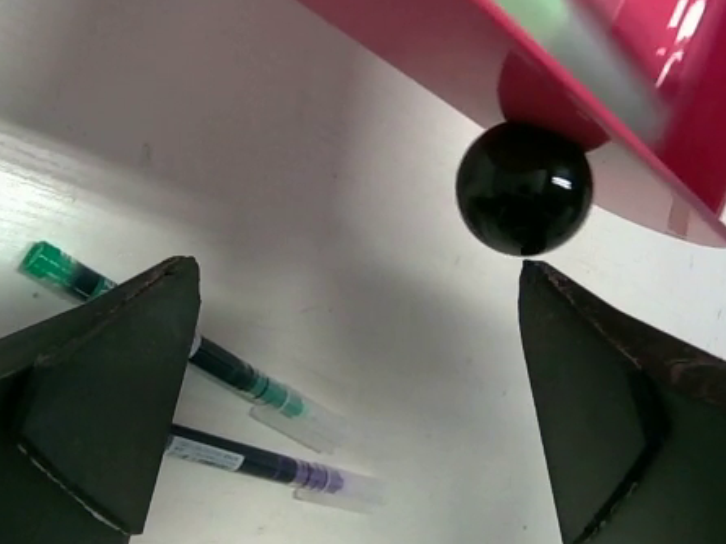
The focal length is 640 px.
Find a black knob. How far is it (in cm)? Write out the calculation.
Position in the image: (523, 179)
Opposite edges: (460, 170), (587, 212)
Span in pixels = √((587 − 460)² + (212 − 170)²) = 134 px
True span ≈ 2.9 cm
Depth = focal length × true span ÷ span in pixels = 640 × 2.9 ÷ 134 = 13.9 cm
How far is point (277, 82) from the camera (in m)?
0.235
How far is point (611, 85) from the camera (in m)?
0.155
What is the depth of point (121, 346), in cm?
10.6
